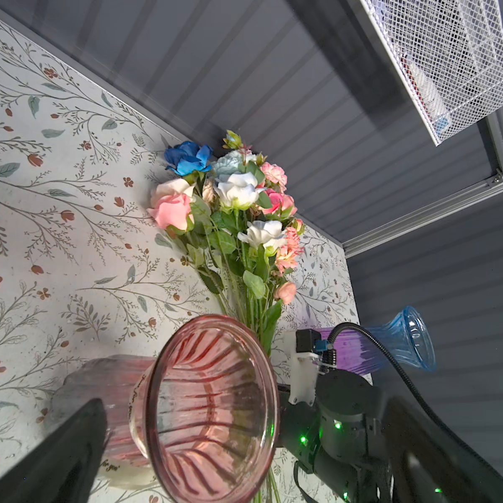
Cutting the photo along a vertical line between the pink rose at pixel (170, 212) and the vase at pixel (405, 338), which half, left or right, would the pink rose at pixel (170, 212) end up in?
Left
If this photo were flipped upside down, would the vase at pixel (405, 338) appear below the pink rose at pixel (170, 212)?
No
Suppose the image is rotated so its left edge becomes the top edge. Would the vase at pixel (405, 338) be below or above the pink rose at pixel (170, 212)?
Below
